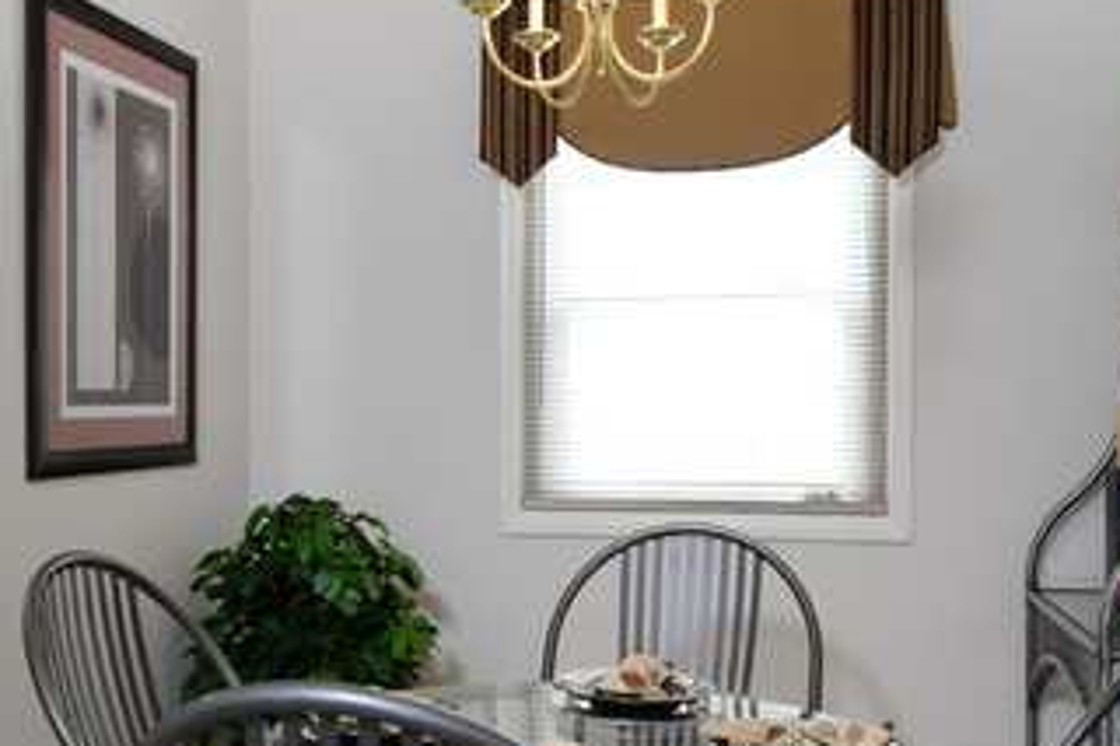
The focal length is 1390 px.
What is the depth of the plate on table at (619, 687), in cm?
229.7
